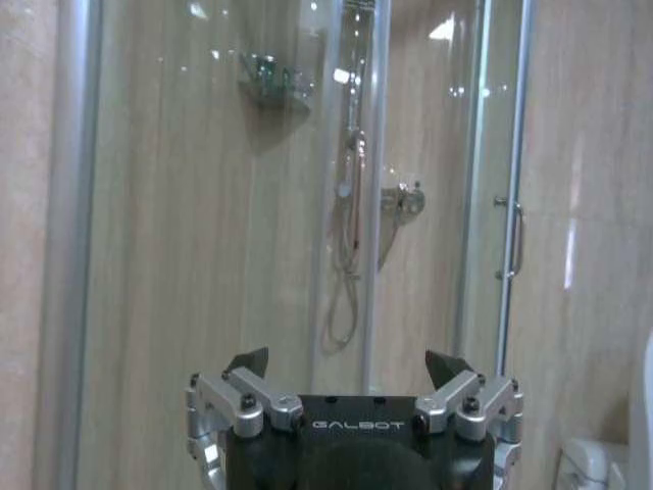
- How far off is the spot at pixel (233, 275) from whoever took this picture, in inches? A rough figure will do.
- About 46 in from the camera.
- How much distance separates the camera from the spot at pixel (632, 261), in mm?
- It's roughly 1219 mm from the lens.
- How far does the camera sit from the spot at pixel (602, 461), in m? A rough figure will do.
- Around 1.07 m.
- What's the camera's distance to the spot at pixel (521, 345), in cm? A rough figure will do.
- 124 cm, roughly.
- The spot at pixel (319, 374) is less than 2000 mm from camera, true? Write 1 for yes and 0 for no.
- 1
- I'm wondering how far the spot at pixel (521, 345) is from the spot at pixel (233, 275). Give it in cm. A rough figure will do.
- About 108 cm, straight-line.
